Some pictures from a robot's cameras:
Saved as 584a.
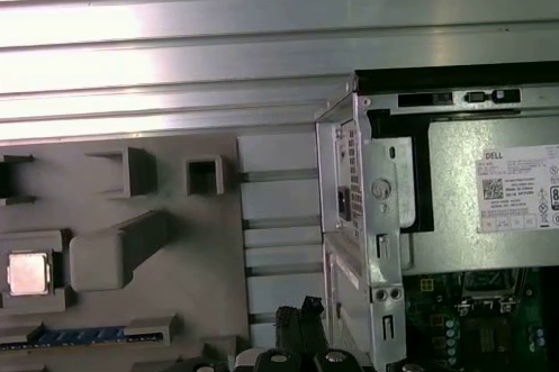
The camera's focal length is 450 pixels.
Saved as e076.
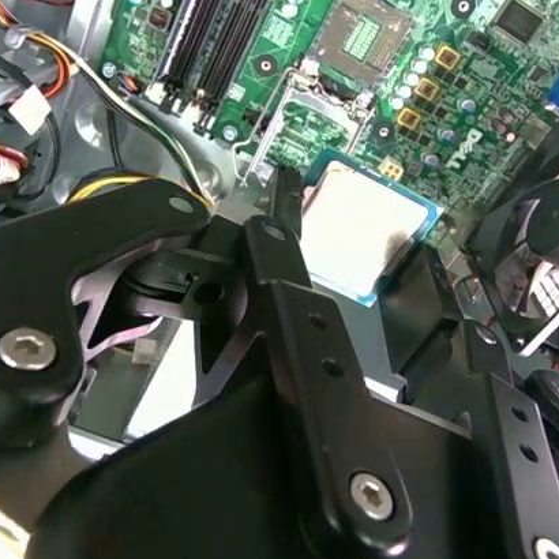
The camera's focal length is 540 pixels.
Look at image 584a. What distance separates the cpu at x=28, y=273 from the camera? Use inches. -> 14.0 inches.
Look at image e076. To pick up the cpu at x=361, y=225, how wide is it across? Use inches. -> 1.3 inches.
